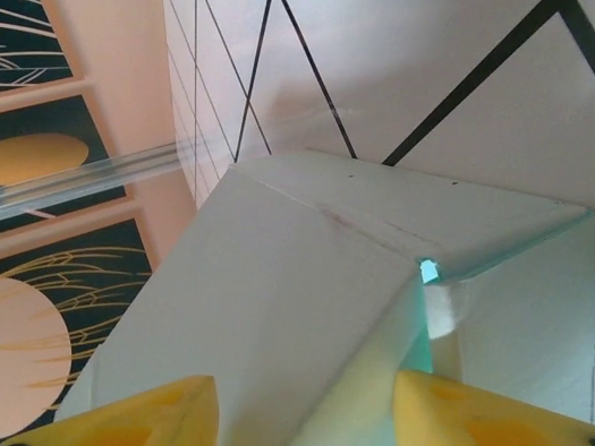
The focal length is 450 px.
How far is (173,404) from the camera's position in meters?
0.08

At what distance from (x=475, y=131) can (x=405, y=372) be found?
6.3 centimetres

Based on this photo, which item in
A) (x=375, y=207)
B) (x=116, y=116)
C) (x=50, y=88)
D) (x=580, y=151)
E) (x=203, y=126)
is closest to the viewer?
(x=580, y=151)

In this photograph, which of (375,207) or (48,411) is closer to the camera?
(375,207)

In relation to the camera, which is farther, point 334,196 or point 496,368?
point 334,196

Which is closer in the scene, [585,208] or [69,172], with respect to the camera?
[585,208]

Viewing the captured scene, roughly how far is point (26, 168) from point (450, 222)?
79.4 cm

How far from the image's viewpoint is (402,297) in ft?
0.29

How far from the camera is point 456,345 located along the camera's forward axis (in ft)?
0.28

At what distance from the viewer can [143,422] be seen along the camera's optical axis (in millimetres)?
70

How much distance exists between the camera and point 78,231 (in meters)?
0.80

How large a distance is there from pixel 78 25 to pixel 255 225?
458 millimetres

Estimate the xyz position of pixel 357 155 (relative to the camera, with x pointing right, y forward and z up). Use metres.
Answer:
(0.024, 0.176, 0.026)

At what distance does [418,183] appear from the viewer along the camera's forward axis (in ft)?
0.43

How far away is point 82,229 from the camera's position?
31.42 inches

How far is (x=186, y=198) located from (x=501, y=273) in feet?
2.65

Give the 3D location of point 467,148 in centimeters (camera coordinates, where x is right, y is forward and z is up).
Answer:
(4.5, 11.8, 2.0)

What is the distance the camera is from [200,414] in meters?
0.08

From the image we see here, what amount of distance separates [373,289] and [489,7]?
0.07m

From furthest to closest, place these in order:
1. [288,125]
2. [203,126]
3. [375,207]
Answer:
[203,126], [288,125], [375,207]

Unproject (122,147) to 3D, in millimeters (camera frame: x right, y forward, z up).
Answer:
(-306, 784, 132)

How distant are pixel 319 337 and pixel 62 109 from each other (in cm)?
64.3

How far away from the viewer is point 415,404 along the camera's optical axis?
0.251 ft
